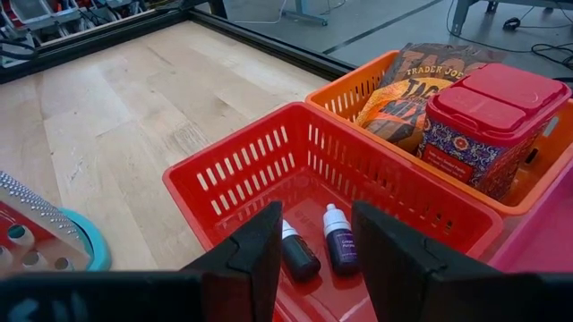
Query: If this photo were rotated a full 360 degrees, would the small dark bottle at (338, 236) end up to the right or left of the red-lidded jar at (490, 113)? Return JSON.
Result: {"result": "left"}
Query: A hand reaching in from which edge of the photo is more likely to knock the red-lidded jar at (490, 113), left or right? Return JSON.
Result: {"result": "right"}
